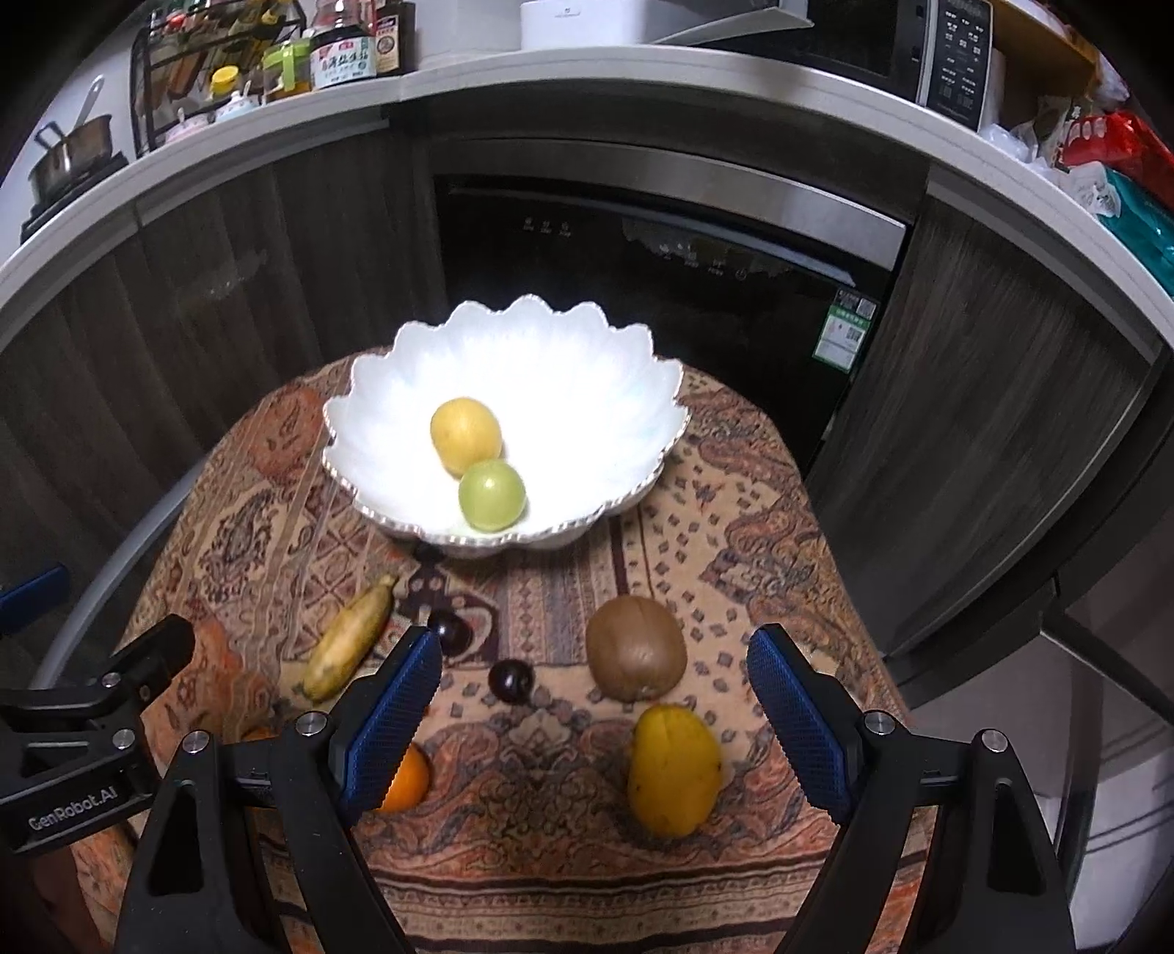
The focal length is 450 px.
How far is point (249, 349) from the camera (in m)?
0.432
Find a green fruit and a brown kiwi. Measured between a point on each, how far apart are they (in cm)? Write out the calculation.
Green fruit: pixel (491, 492), depth ≈ 29.6 cm
Brown kiwi: pixel (637, 657), depth ≈ 22.8 cm
Gap in the image plane ≈ 12.7 cm
Depth gap = 29.6 - 22.8 = 6.8 cm
Straight-line distance = sqrt(gap in the image plane^2 + depth gap^2) = sqrt(12.7^2 + 6.8^2) = 14.4 cm
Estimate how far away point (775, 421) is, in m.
0.512
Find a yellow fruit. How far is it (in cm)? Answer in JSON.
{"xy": [674, 776], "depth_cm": 19.5}
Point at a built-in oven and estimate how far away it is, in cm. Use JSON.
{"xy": [760, 279], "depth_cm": 40.1}
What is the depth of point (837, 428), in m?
0.466
